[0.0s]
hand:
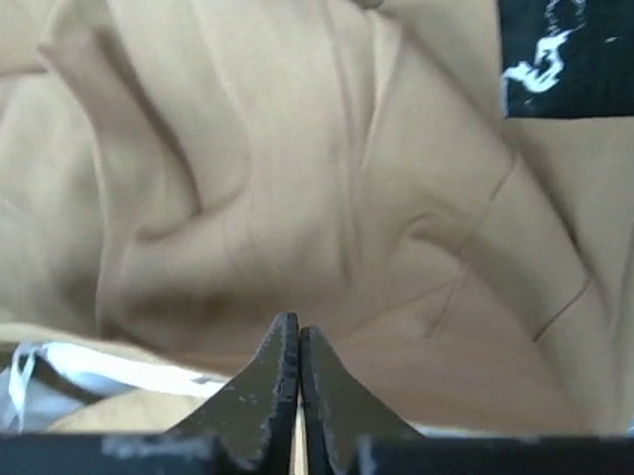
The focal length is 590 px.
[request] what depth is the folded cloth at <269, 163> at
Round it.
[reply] 9 in
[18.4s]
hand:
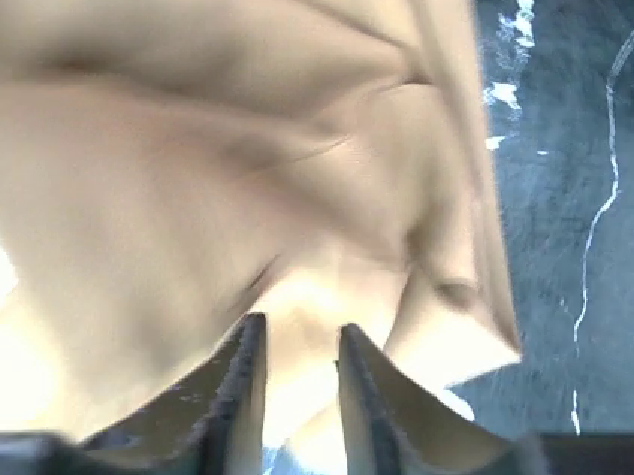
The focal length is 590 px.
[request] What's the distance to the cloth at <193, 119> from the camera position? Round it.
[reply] 7 in
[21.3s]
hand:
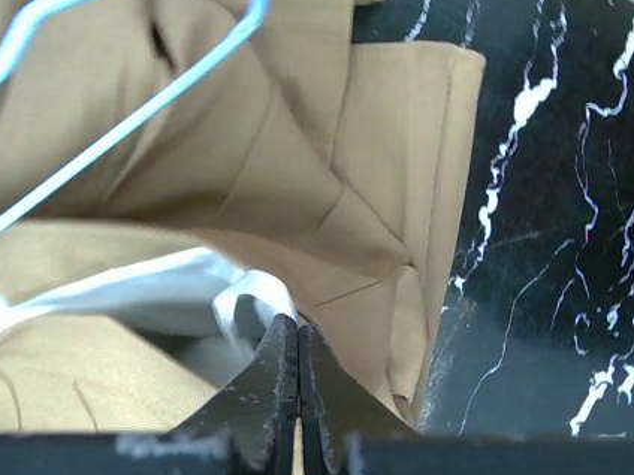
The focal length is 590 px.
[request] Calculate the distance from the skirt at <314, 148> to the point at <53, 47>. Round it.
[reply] 5 in
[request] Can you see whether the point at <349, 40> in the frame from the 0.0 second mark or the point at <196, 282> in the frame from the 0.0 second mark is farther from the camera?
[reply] the point at <196, 282> in the frame from the 0.0 second mark
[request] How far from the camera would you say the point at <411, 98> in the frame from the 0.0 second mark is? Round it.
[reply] 8 in
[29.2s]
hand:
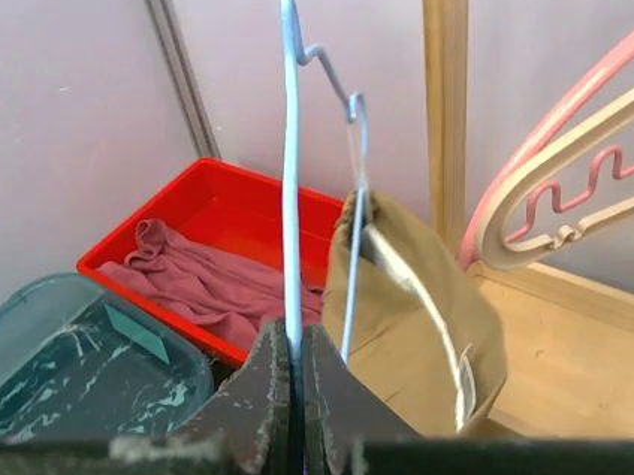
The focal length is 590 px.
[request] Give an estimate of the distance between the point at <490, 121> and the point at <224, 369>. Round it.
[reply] 18 in
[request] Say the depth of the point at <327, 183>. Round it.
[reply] 38 in
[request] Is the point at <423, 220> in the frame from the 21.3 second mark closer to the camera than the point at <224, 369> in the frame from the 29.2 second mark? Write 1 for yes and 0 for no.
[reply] 1
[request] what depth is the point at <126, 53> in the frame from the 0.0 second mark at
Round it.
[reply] 11 in
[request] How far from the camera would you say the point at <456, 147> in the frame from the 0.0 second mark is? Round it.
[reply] 8 in
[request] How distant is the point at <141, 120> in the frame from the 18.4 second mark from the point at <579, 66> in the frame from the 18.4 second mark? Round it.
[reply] 5 in
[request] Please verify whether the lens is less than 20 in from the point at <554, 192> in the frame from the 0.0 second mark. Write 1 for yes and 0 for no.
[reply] 1
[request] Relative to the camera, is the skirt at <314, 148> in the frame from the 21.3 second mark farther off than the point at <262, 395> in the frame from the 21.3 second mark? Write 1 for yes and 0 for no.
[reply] 1
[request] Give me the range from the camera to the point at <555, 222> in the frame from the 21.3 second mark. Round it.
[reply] 12 in
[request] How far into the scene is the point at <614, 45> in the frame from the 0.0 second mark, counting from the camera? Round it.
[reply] 9 in
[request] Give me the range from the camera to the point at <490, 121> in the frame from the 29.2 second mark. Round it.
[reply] 28 in
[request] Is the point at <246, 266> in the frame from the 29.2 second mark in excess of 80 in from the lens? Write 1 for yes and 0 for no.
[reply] 0
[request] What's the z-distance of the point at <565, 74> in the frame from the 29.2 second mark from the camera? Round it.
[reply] 24 in
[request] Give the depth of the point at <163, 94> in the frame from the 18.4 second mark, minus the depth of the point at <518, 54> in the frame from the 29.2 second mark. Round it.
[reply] -18 in
